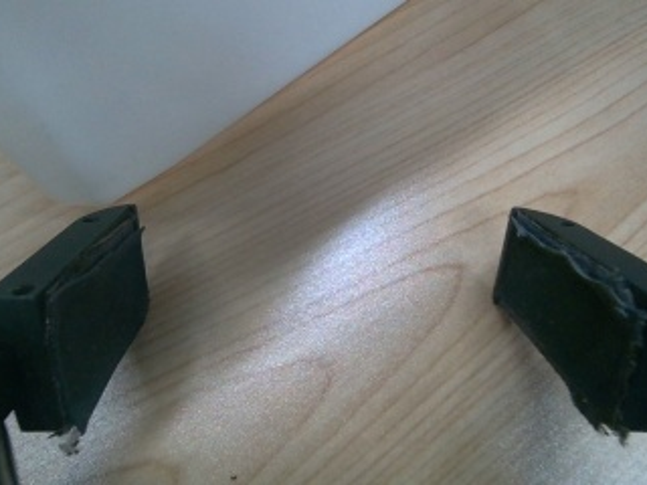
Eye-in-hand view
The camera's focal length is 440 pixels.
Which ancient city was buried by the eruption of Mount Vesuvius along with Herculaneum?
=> Pompeii
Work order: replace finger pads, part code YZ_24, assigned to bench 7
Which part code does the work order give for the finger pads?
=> YZ_24
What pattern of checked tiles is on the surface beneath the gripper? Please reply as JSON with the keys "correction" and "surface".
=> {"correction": "There are no checked tiles on the surface.", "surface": "light brown with a wood-grain pattern"}
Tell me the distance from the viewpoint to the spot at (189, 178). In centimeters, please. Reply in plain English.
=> About 11.2 cm from the camera.
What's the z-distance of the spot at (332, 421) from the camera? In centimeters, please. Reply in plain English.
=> It's roughly 9.2 cm from the lens.
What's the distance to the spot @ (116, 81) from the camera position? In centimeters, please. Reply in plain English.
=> Approximately 7.9 cm.
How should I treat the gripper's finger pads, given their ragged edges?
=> Gently, without pulling at the edges.
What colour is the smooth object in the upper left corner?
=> It is a pale, slightly bluish white.
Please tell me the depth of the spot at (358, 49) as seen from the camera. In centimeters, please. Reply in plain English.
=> Approximately 13.7 cm.
